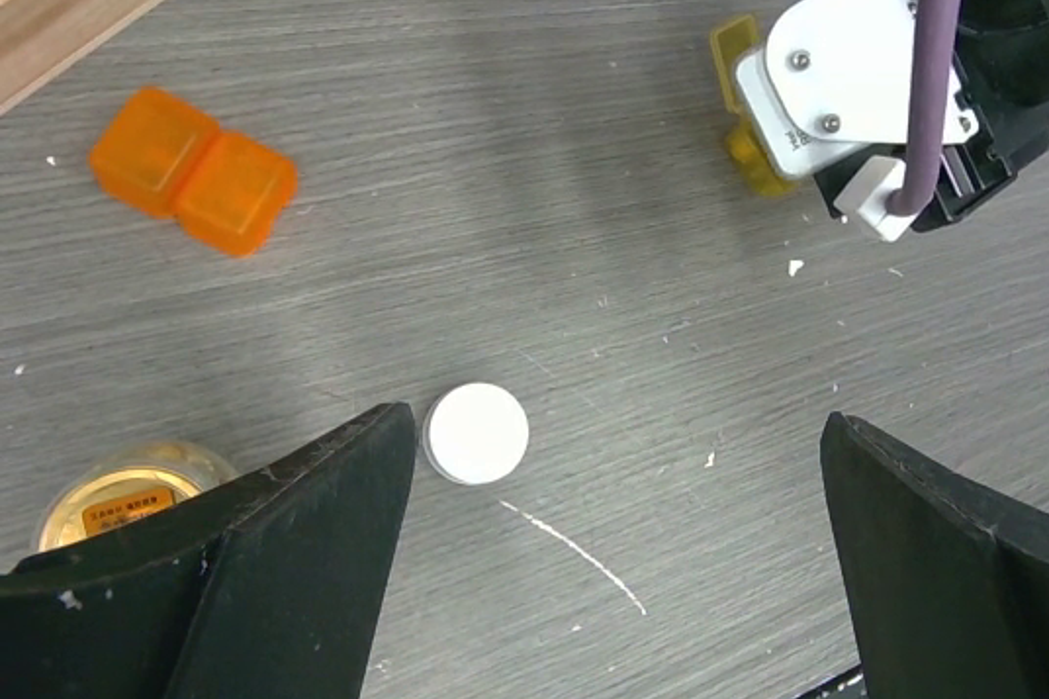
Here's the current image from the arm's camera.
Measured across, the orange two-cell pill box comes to 35 mm.
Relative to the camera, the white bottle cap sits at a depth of 295 mm.
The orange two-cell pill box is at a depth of 256 mm.
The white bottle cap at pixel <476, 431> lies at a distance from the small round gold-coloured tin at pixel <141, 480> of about 131 mm.
